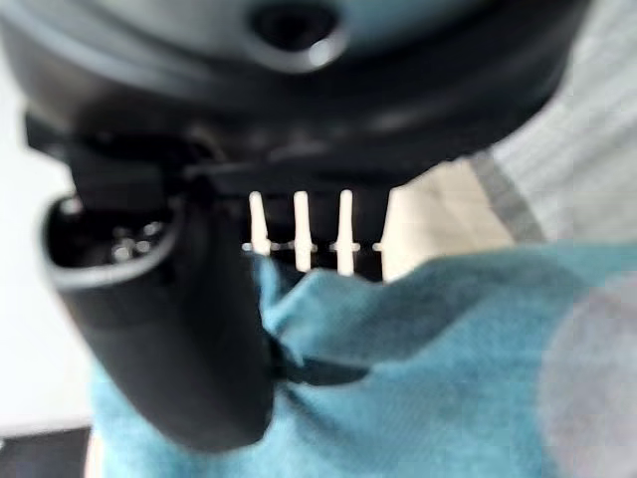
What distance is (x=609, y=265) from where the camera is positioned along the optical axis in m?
0.105

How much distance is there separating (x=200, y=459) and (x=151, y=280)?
3.31 inches

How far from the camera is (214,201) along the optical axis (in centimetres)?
7.1

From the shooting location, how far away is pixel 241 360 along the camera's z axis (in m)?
0.082

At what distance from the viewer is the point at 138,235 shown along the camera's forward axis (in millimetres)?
67

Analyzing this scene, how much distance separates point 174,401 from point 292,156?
0.068m

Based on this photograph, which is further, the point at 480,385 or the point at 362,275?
the point at 362,275

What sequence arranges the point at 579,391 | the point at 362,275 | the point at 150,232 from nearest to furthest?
the point at 150,232
the point at 579,391
the point at 362,275

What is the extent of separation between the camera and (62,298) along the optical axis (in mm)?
59

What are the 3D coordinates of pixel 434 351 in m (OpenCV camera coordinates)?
(0.040, 0.035, 0.103)

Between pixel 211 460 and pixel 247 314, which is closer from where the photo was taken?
pixel 247 314

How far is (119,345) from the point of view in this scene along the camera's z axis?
6.5 centimetres

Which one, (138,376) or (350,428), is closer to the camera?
(138,376)

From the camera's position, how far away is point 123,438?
0.372 ft

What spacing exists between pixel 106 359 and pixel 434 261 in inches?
4.15

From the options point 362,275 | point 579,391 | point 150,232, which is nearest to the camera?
point 150,232

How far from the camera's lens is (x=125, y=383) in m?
0.073

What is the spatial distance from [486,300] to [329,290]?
5.5 centimetres

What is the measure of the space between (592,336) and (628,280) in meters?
0.023

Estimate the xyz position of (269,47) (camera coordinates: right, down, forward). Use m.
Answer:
(-0.007, -0.029, 0.043)

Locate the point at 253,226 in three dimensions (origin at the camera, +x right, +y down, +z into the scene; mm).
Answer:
(-27, -10, 125)

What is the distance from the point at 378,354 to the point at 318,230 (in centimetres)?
6.1

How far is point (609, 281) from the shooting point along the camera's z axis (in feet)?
0.334
